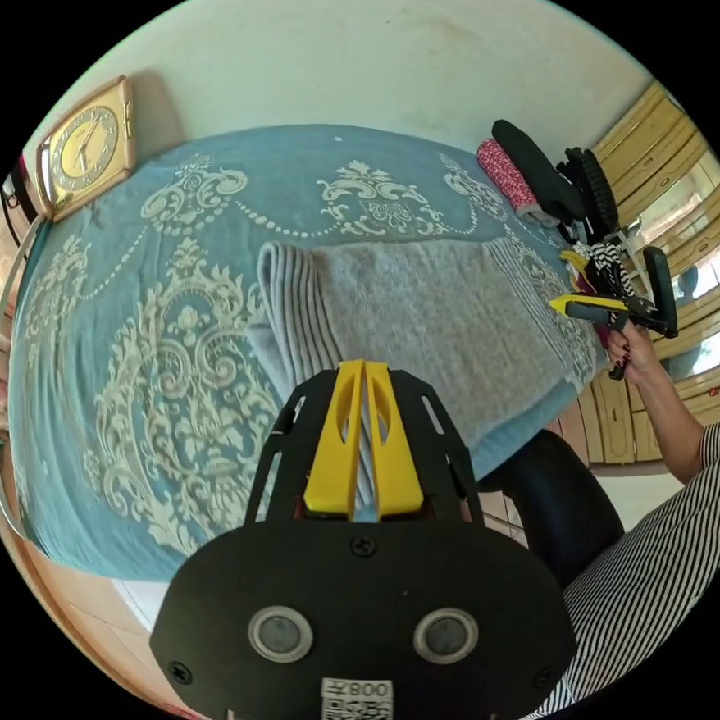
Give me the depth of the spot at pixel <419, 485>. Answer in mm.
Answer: Roughly 64mm.
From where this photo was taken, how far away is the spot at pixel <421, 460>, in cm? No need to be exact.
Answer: That's 7cm.
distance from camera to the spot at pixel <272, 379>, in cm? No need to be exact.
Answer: Around 28cm.
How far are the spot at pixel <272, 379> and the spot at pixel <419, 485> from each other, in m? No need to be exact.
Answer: Around 0.25m.
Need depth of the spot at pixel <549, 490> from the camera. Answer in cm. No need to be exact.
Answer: It's 29cm away.
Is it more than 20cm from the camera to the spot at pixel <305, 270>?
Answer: Yes
